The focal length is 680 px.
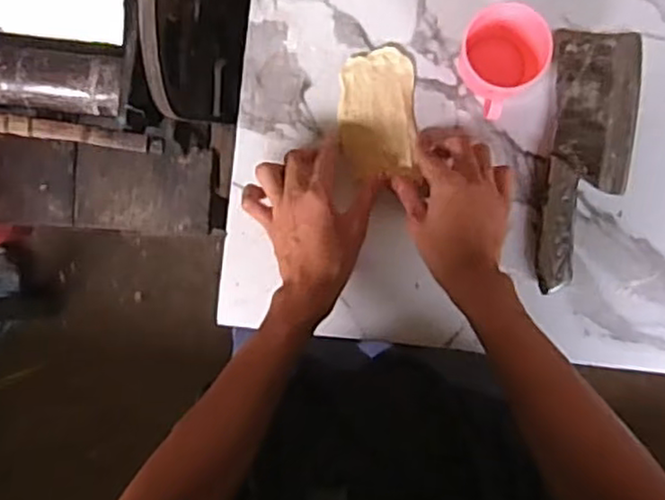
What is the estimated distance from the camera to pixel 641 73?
0.649 metres

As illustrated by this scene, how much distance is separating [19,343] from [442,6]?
1220mm

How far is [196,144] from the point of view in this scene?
2.872 feet

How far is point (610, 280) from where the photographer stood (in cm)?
64.6

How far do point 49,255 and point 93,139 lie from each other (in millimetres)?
896

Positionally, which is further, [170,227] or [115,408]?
[115,408]

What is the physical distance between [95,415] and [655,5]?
1.365 m

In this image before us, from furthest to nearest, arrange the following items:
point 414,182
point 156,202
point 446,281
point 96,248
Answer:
1. point 96,248
2. point 156,202
3. point 414,182
4. point 446,281

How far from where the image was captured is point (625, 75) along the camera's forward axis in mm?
647

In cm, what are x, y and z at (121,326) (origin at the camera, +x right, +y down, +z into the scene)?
(-46.8, 17.1, 151.4)

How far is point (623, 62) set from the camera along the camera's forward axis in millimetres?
648

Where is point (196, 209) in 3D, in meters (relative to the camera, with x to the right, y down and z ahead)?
(-0.177, -0.052, 0.888)

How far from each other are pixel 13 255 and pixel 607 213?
1.223 meters

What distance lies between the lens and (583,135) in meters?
0.639

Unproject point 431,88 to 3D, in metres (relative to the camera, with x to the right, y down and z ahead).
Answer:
(0.096, -0.155, 0.657)

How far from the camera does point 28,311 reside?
4.847ft

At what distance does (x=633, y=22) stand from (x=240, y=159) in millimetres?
398

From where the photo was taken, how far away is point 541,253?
0.631m

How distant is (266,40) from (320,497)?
0.421 m

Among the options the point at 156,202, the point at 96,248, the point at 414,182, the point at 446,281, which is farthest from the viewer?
the point at 96,248

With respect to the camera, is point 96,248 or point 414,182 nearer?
point 414,182

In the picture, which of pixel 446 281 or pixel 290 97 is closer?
pixel 446 281

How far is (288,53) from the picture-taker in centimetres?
66.1
